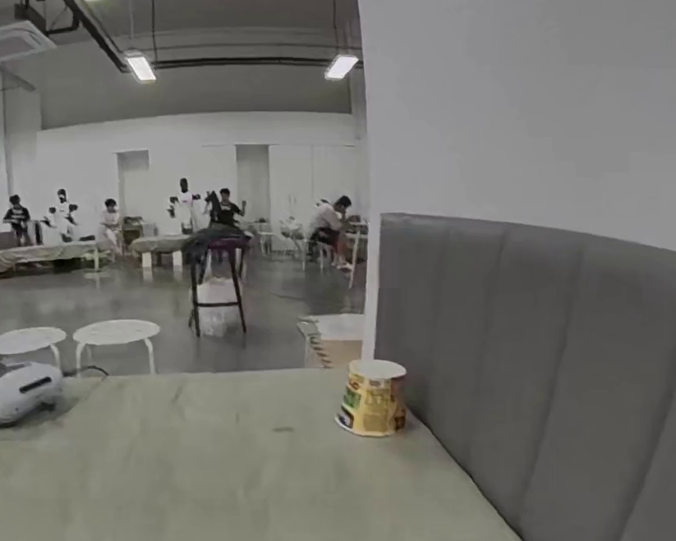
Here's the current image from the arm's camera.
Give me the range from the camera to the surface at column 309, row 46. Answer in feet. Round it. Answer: The surface at column 309, row 46 appears at a camera distance of 26 ft.
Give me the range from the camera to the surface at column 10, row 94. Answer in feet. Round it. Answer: The surface at column 10, row 94 appears at a camera distance of 21 ft.
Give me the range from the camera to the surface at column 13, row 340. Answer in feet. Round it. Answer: The surface at column 13, row 340 appears at a camera distance of 4 ft.
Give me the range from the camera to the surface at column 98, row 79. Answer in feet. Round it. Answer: The surface at column 98, row 79 appears at a camera distance of 22 ft.
